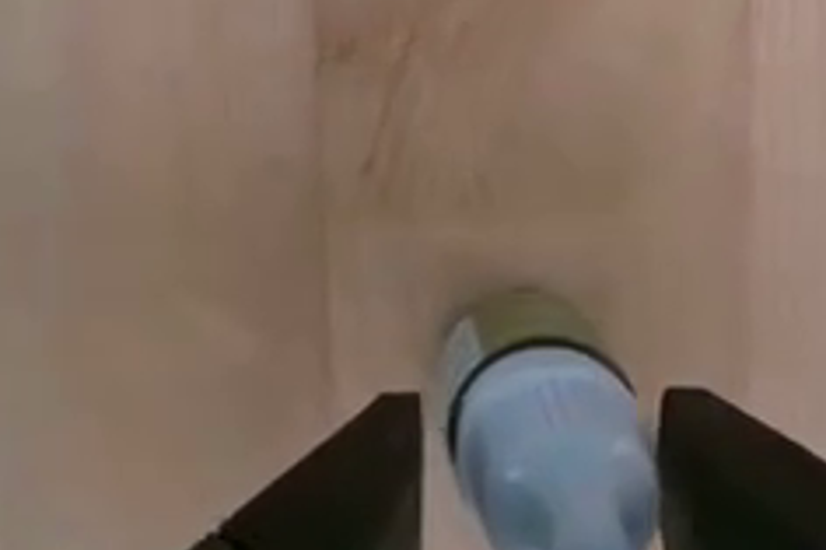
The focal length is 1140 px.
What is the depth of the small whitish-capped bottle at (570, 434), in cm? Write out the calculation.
Real size ≈ 1.7 cm
Endpoints: (450, 465), (643, 416)
Size in the image = sqrt((643 - 450)^2 + (465 - 416)^2) = 199 px
Depth = focal length * real size / size in the image = 1140 * 1.7 / 199 = 9.7 cm
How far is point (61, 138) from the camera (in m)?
0.123
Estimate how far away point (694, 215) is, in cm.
12.7
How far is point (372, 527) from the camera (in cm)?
7.4
